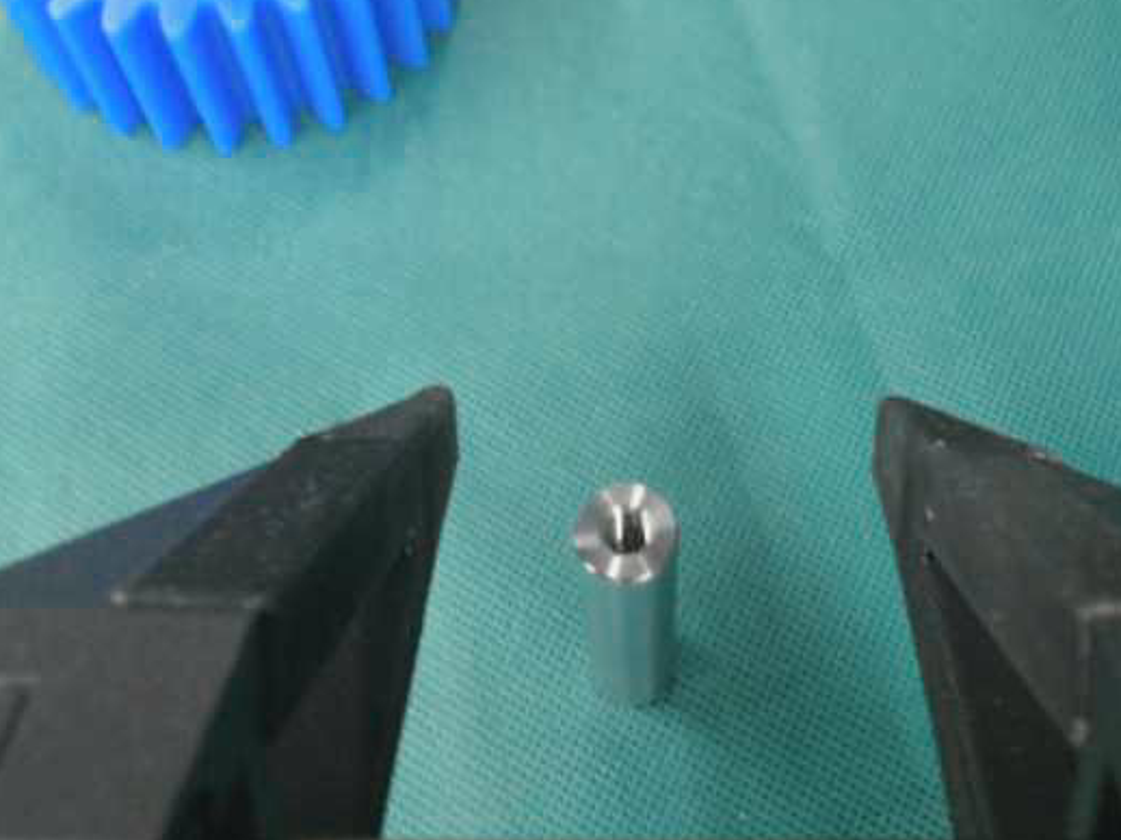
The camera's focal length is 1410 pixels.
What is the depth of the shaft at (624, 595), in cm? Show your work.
Real size ≈ 1.1 cm
Edges: (585, 595), (676, 595)
Size in pixels = 676 - 585 = 91 px
Depth = focal length · real size / size in pixels = 1410 · 1.1 / 91 = 17.0 cm
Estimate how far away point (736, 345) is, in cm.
22.5
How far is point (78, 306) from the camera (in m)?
0.227
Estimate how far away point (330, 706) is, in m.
0.122
